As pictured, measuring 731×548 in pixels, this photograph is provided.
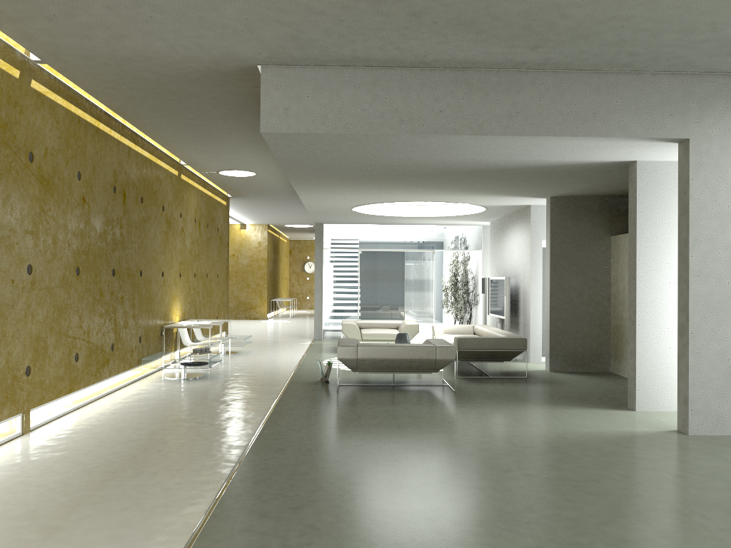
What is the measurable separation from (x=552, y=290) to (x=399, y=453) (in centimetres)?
552

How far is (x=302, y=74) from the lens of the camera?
569 centimetres

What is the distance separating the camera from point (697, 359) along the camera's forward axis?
5.75 meters

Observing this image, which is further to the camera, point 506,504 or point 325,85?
point 325,85

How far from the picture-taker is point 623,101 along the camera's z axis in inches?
227

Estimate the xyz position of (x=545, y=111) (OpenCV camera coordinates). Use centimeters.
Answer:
(163, -147, 574)

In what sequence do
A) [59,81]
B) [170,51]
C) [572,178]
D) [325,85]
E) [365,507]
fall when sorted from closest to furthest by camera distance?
1. [365,507]
2. [170,51]
3. [325,85]
4. [59,81]
5. [572,178]

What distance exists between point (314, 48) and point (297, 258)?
2467 cm

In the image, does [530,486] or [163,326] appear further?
[163,326]

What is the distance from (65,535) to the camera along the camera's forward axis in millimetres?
3384

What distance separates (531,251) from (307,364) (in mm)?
4246

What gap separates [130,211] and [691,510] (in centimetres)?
700

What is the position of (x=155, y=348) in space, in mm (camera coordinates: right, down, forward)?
(-3081, 1093, 9277)

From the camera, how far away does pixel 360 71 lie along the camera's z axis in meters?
5.70

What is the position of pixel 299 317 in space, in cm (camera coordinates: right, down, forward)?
(-246, 161, 2363)

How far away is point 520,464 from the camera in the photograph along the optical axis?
15.6 ft

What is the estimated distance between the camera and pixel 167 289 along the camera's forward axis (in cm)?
987

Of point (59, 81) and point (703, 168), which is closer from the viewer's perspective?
point (703, 168)

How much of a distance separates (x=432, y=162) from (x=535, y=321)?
4.80 m

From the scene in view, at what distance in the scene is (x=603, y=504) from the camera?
394 cm

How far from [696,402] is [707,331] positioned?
2.13 feet

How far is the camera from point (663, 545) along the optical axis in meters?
3.32

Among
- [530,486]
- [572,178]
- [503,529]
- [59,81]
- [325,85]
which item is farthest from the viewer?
[572,178]
